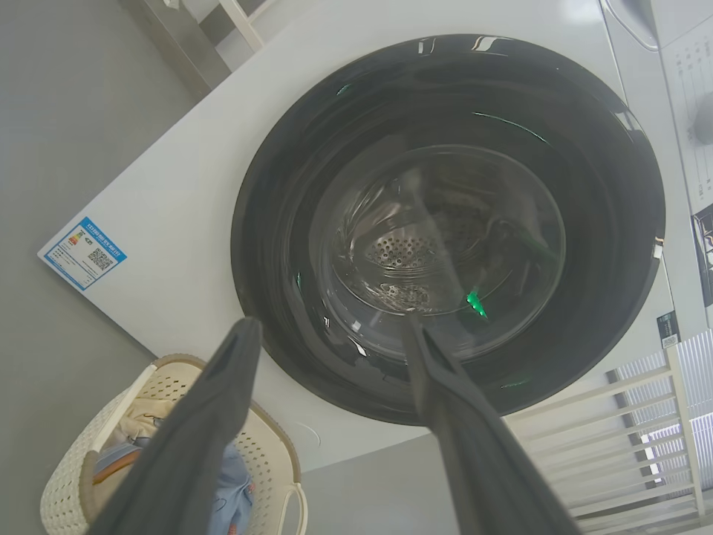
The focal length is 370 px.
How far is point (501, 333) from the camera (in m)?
0.470
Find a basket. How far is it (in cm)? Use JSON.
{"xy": [69, 507], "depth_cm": 31.8}
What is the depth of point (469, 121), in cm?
34.0
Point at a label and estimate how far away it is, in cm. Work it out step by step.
Pixel: (85, 255)
Opposite edges: (65, 236), (103, 274)
Size in pixels = √((103 − 65)² + (274 − 236)²) = 54 px
True size ≈ 6.5 cm
Distance = focal length × true size / size in pixels = 370 × 6.5 / 54 = 44.5 cm
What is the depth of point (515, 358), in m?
0.463
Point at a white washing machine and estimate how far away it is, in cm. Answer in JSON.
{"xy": [471, 162], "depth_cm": 38.4}
